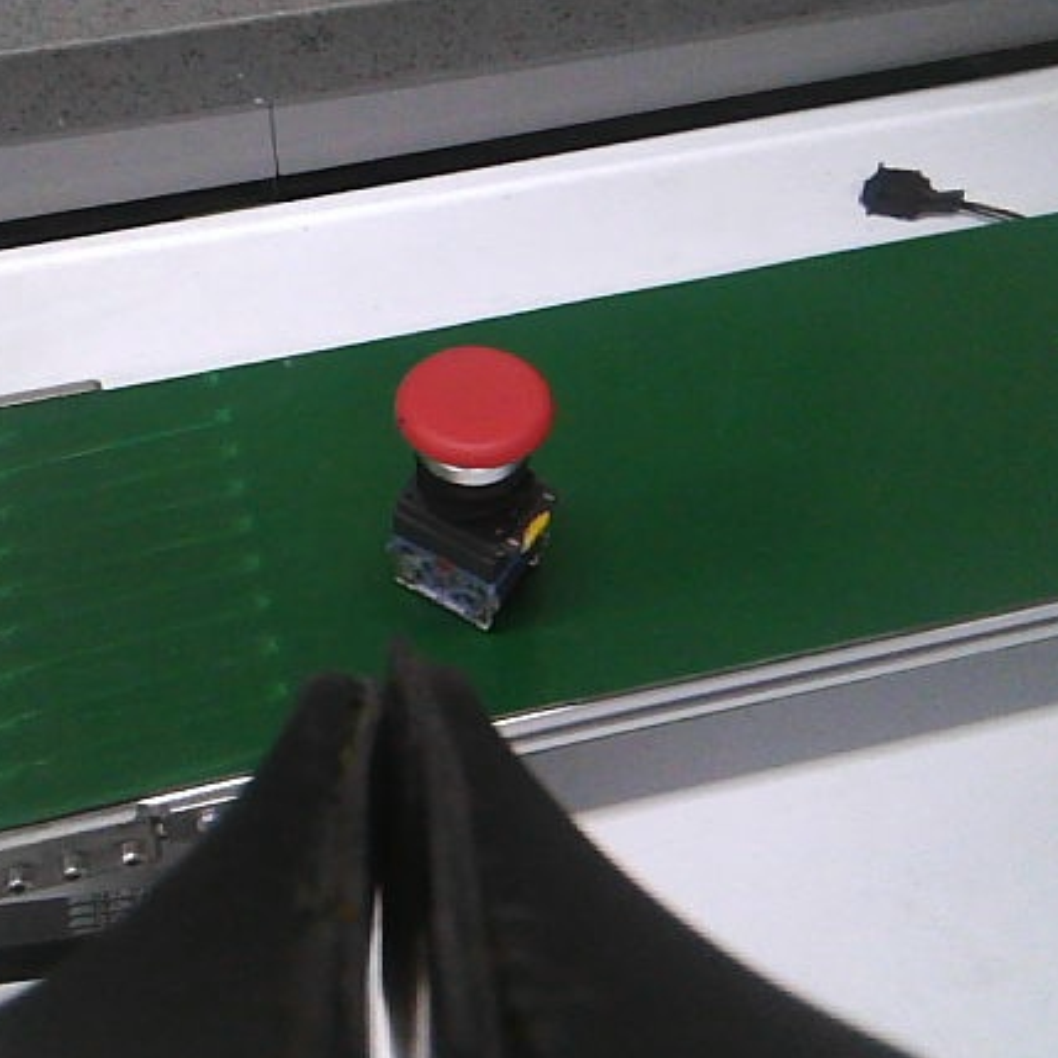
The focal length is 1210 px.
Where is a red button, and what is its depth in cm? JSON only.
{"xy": [472, 405], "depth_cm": 29.0}
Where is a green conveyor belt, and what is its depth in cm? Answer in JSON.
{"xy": [807, 455], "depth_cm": 37.2}
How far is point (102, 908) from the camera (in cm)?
30.7
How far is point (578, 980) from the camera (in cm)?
6.6
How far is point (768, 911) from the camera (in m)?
0.35
